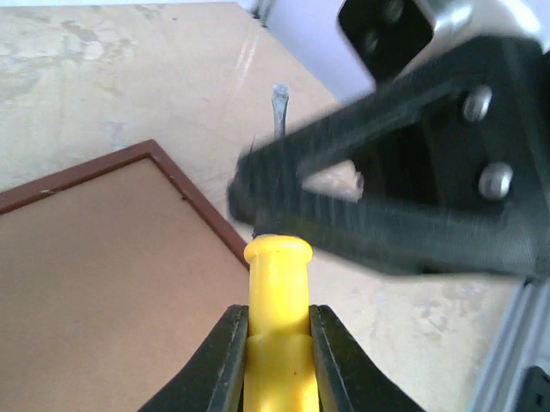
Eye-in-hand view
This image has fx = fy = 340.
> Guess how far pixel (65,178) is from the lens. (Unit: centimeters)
31.0 cm
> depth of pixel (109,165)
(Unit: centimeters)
33.4 cm
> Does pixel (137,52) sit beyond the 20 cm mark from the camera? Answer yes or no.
yes
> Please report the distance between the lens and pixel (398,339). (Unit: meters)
0.361 m
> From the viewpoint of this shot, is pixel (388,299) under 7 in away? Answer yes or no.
no
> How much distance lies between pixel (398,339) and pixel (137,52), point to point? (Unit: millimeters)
495 mm
